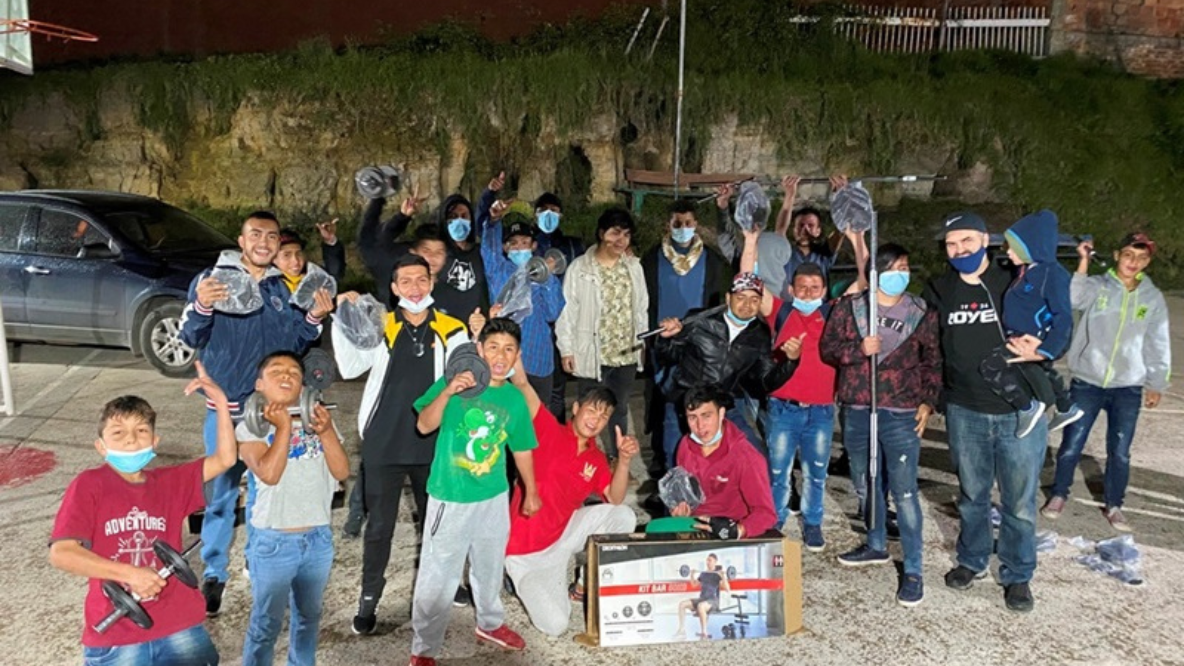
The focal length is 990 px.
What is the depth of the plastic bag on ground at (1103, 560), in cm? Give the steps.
Edge pixels: (1075, 559), (1141, 559)
True size ≈ 35.1 cm
Size in the image = 1141 - 1075 = 66 px
Distance from the camera = focal length × true size / size in the image = 990 × 35.1 / 66 = 526.5 cm
